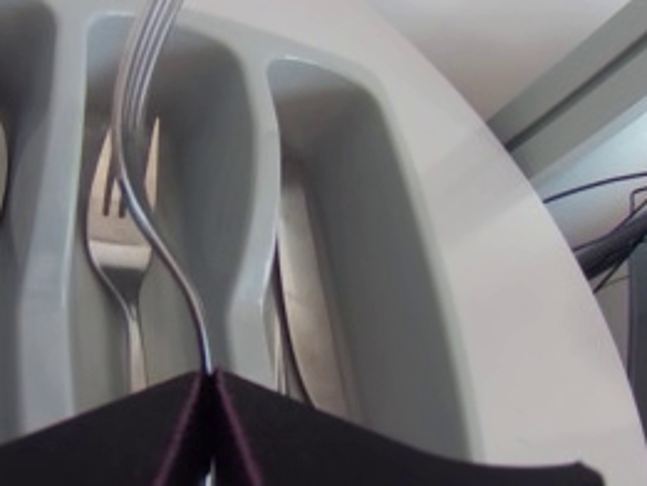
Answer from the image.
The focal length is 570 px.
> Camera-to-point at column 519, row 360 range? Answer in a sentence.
The distance from the camera to the point at column 519, row 360 comes out to 31.1 centimeters.
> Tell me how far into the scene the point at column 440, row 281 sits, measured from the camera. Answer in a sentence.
The camera sees the point at column 440, row 281 at a depth of 20.1 centimeters.
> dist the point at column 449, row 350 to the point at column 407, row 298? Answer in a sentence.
The actual distance between the point at column 449, row 350 and the point at column 407, row 298 is close to 2.6 centimeters.
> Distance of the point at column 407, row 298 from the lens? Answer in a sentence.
From the viewpoint of this photo, the point at column 407, row 298 is 20.6 centimeters away.
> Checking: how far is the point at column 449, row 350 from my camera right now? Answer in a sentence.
The distance from the camera to the point at column 449, row 350 is 19.1 centimeters.
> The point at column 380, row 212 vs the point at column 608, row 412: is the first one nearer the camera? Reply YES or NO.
YES
